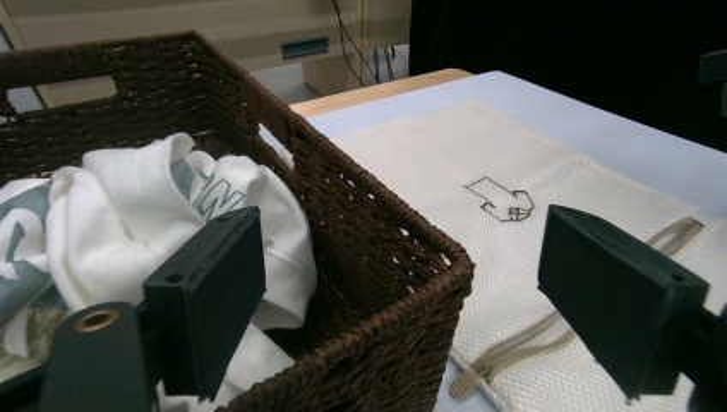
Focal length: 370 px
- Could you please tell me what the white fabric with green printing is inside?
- A dark brown woven basket.
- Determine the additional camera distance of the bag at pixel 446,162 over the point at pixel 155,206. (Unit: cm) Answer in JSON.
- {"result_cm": 22.2}
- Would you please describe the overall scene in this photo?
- A dark brown woven basket holding crumpled white fabric with green printing stands on the left, beside a white mesh bag with a zipper lying flat on a pale tabletop. The two black jaws of a gripper reach in from the lower part of the view. Behind the table are a beige surface, some cables and a dark area.
